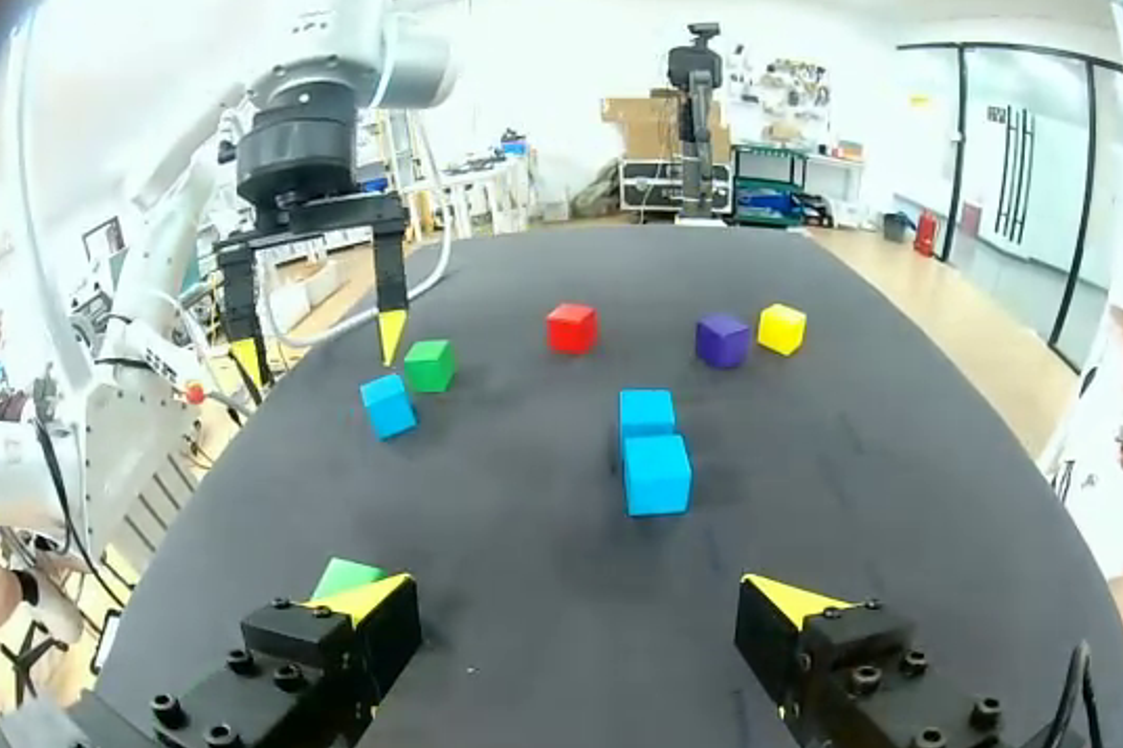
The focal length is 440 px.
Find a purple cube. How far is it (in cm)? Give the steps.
Location: (721, 336)
Edge pixels: (696, 341), (749, 341)
Apparent span = 749 - 696 = 53 px
True span ≈ 4.2 cm
Distance from the camera = focal length · true span / apparent span = 440 · 4.2 / 53 = 34.9 cm
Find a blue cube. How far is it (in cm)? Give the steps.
Location: (656, 472)
Edge pixels: (655, 437), (661, 515)
Apparent span = √((661 - 655)² + (515 - 437)²) = 78 px
True span ≈ 4.0 cm
Distance from the camera = focal length · true span / apparent span = 440 · 4.0 / 78 = 22.6 cm
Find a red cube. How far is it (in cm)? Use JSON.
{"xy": [573, 325], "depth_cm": 34.5}
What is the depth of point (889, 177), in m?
3.546
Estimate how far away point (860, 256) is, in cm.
301.2
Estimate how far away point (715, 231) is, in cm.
64.9
